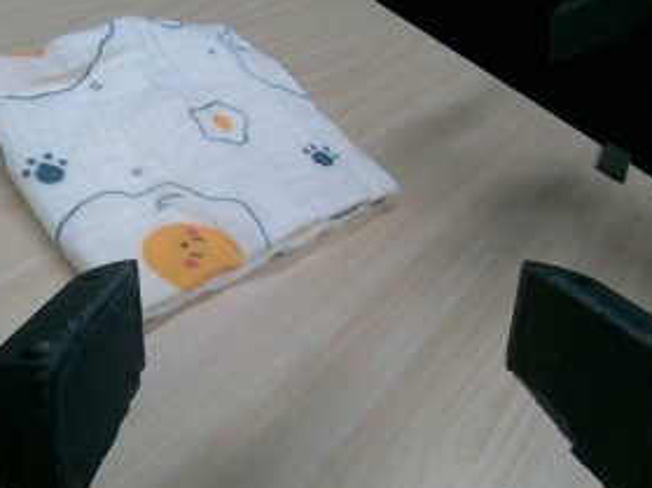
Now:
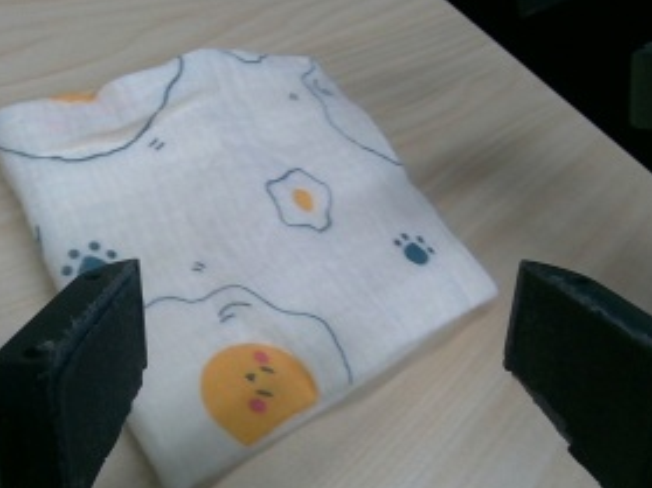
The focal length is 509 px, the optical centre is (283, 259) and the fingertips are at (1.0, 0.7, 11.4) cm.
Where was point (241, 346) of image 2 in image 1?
[176, 225]
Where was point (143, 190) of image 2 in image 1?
[86, 118]
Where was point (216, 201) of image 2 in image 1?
[148, 124]
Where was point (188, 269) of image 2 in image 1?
[128, 173]
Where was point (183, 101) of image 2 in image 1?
[115, 53]
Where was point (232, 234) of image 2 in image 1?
[163, 147]
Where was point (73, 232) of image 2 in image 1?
[29, 146]
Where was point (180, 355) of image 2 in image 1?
[126, 231]
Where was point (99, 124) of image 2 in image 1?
[46, 72]
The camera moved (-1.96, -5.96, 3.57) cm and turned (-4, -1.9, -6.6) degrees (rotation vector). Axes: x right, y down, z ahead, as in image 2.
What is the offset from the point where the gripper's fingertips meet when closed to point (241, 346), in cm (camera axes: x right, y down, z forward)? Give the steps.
Same point in image 1: (176, 225)
Lens distortion: small
Corrected for the turn = (176, 225) rotated by (4, 1.9, 6.6) degrees = (199, 178)
Shift in y = 178 − 346 = -168 px
Pixels from centre = 178 − 259 = -81 px
Depth = (focal length × move down − pixels from centre × move ahead) / shift = (509 × (-5.96) − (-81) × 3.57) / (-168) = (-3033.64 − (-289.17)) / (-168) = -2744.47 / (-168) = 16.3 cm
Right of the camera = (x − centre x) × depth / focal length = (241 − 283) × 16.3 / 509 = -1.3 cm
Down from the camera = (y − centre y) × depth / focal length = (346 − 259) × 16.3 / 509 = 2.8 cm
Offset = (right, down, depth) − fingertips = (-1.3, 2.8, 16.3) − (1.0, 0.7, 11.4) = (-2.3, 2.1, 4.9) cm
Would the fingertips close on that exact spot? no
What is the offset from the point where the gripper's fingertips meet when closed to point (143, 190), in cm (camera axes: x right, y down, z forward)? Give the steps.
Same point in image 1: (86, 118)
Lens distortion: small
Corrected for the turn = (86, 118) rotated by (4, 1.9, 6.6) degrees = (120, 60)
Shift in y = 60 − 190 = -130 px
Pixels from centre = 60 − 259 = -199 px
Depth = (focal length × move down − pixels from centre × move ahead) / shift = (509 × (-5.96) − (-199) × 3.57) / (-130) = (-3033.64 − (-710.43)) / (-130) = -2323.21 / (-130) = 17.9 cm
Right of the camera = (x − centre x) × depth / focal length = (143 − 283) × 17.9 / 509 = -4.9 cm
Down from the camera = (y − centre y) × depth / focal length = (190 − 259) × 17.9 / 509 = -2.4 cm
Offset = (right, down, depth) − fingertips = (-4.9, -2.4, 17.9) − (1.0, 0.7, 11.4) = (-5.9, -3.1, 6.5) cm
Would the fingertips close on that exact spot? no
